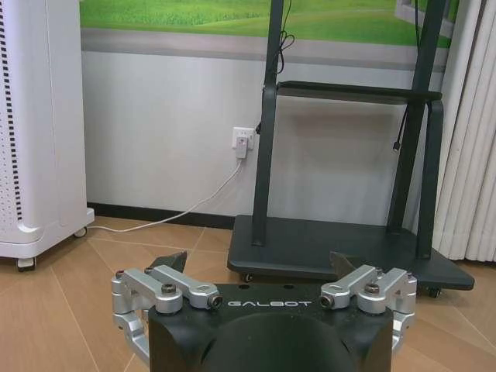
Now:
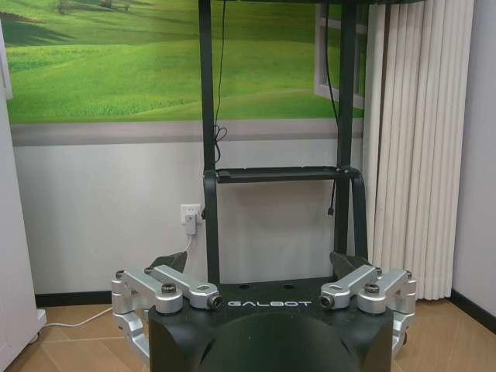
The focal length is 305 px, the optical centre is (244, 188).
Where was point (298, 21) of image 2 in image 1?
out of view
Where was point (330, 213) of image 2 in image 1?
[396, 147]
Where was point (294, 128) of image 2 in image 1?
[365, 54]
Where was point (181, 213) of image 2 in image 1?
[233, 136]
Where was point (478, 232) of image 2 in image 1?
out of view
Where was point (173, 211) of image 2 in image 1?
[226, 134]
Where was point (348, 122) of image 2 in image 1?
[432, 45]
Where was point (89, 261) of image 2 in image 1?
[138, 176]
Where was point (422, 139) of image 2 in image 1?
out of view
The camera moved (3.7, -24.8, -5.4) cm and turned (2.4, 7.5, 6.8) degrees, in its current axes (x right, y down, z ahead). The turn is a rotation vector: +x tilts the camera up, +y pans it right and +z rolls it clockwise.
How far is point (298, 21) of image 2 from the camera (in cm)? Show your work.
Match in image 1: out of view, so can't triangulate
Estimated depth ~ 117.8 cm
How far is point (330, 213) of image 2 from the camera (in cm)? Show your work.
Match in image 1: (396, 147)
Lens distortion: small
Without the rotation = (396, 147) rotated by (-2.4, -7.5, -6.8) degrees = (344, 147)
Disparity in y = 147 - 213 = -66 px
Pixels from centre = 147 - 188 = -41 px
Depth = (focal length * move down - pixels from centre * move ahead) / disparity = (305 * (-24.8) - (-41) * (-5.4)) / (-66) = (-7564 - 221.4) / (-66) = -7785.4 / (-66) = 118.0 cm
